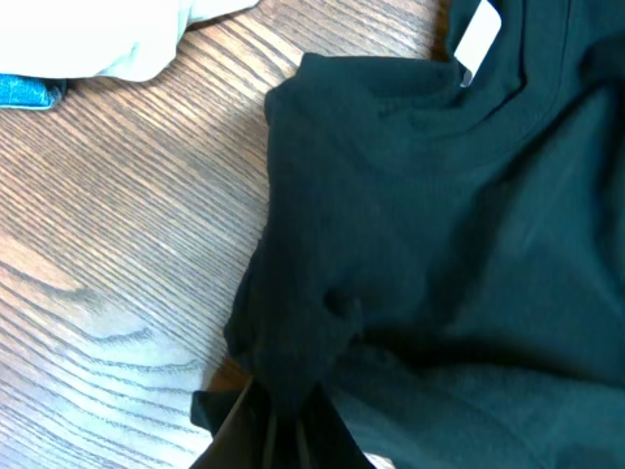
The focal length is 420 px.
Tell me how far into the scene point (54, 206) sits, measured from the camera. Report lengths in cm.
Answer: 20.9cm
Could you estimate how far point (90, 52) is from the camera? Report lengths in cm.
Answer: 15.7cm
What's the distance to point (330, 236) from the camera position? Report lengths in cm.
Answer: 20.4cm
